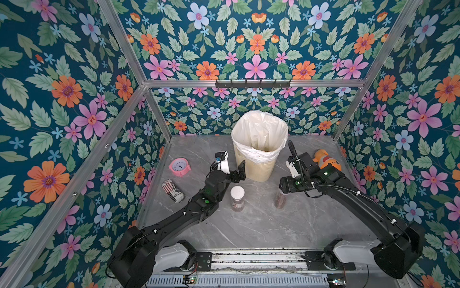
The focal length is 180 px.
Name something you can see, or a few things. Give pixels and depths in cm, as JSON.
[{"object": "white plastic bin liner", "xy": [262, 135], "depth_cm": 98.7}, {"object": "black hook rail", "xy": [231, 84], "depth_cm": 93.8}]
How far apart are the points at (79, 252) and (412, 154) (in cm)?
130.7
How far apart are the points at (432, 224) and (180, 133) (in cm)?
135.0
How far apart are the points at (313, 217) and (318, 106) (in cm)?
65.5
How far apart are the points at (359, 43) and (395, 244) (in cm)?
84.7
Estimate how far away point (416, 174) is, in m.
0.703
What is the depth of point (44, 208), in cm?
50.1
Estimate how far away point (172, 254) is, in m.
0.566
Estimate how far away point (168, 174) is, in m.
1.041
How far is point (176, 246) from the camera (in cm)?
62.6
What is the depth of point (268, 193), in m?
0.964
